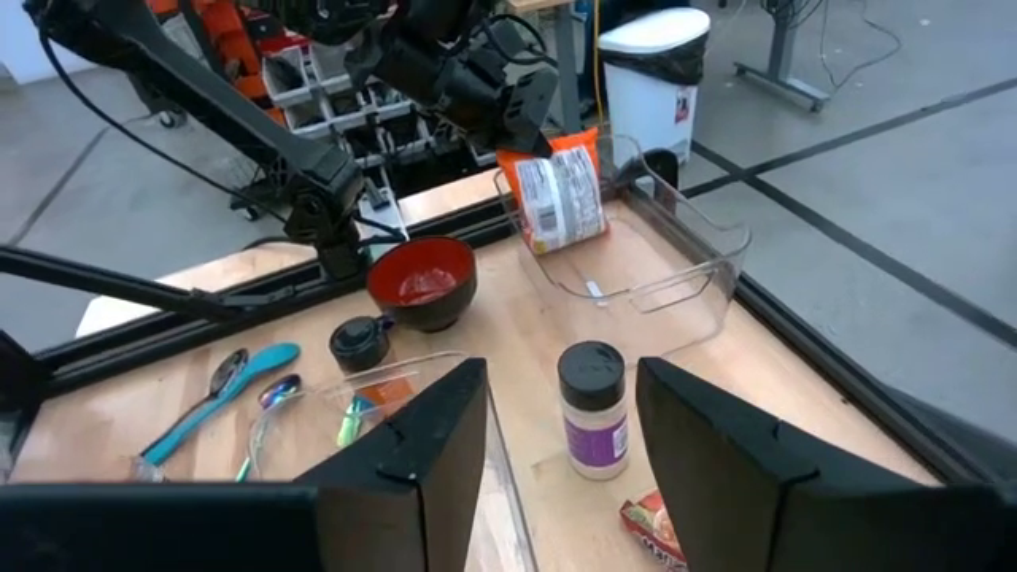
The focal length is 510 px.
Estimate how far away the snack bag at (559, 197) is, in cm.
57.4
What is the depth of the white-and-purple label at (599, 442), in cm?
36.7
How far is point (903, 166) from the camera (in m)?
2.052
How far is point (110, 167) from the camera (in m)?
3.377
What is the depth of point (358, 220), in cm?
62.9
